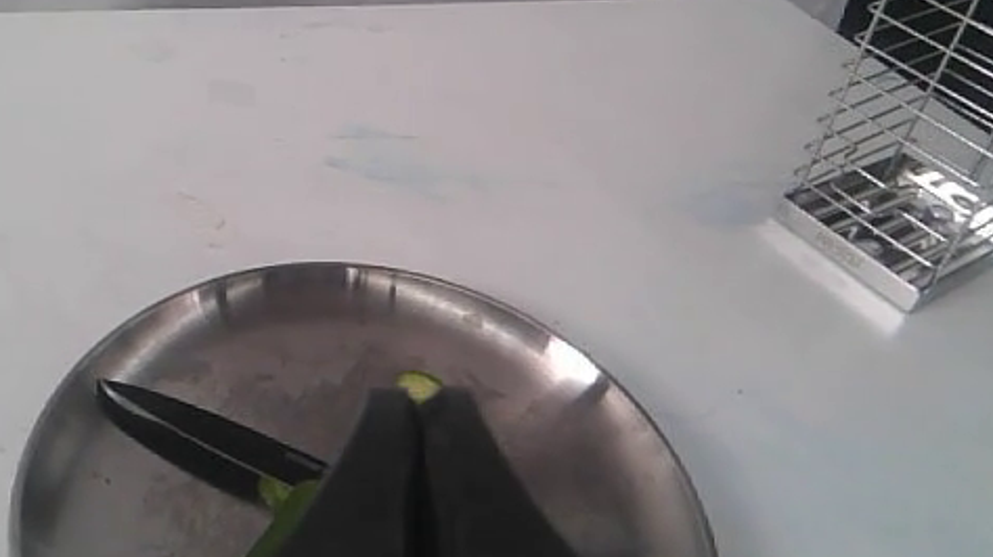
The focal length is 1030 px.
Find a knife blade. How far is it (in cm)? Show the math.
Position in the image: (195, 440)
Edge pixels: (99, 400), (293, 484)
Span in the image = sqrt((293 - 99)^2 + (484 - 400)^2) = 211 px
True span: about 8.6 cm
Depth = focal length * true span / span in the image = 1030 * 8.6 / 211 = 42.0 cm
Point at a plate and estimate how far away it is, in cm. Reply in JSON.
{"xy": [122, 541], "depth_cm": 36.6}
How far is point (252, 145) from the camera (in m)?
0.59
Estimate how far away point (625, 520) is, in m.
0.41
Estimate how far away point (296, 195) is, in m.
0.55
